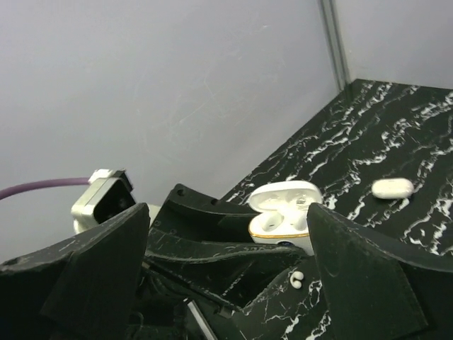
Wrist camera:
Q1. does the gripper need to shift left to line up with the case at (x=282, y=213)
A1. No

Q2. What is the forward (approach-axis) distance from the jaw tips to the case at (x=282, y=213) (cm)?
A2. Roughly 2.2cm

